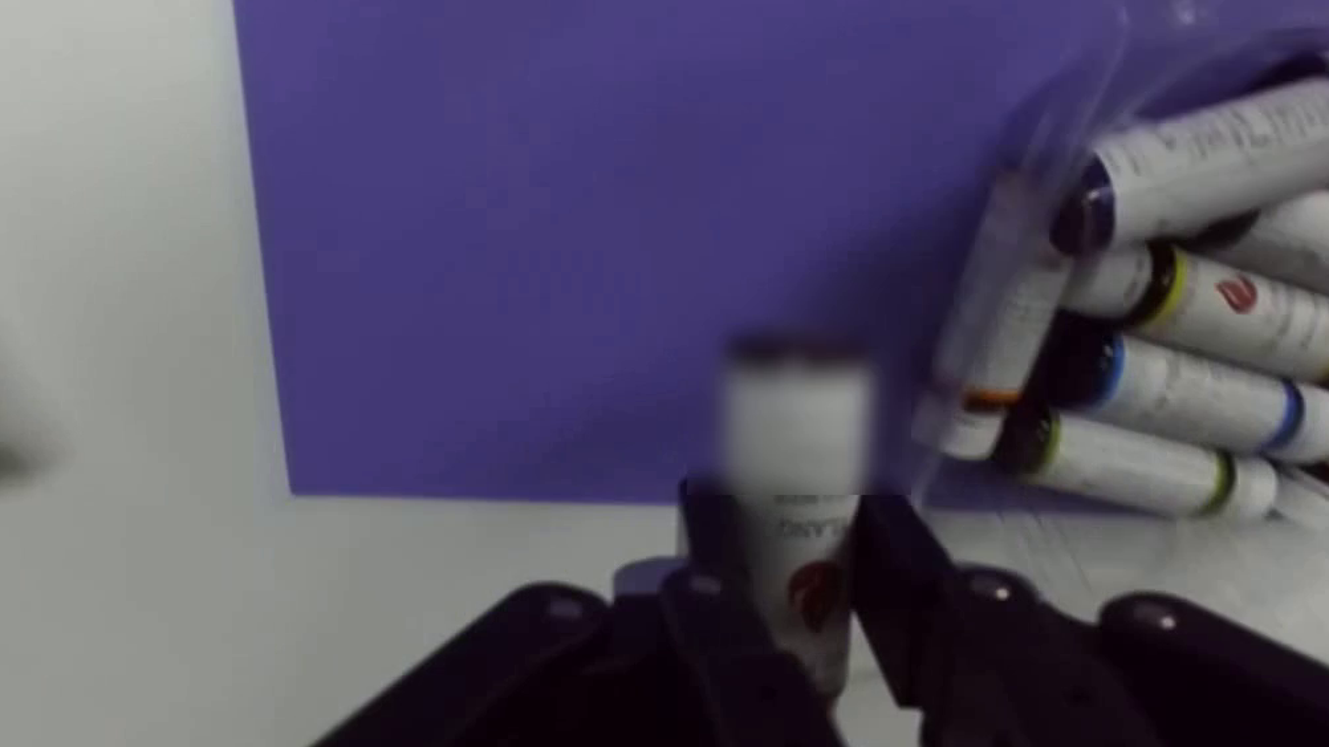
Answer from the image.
Query: If you stood in front of the camera facing into its lens, which hand would be on the side of the small bottle at (1076,455): right or left?
A: right B: left
Result: B: left
Query: If the camera pans left, does the small bottle at (1076,455) leave the frame earlier or later than whatever is at the centre right now?
A: earlier B: later
Result: A: earlier
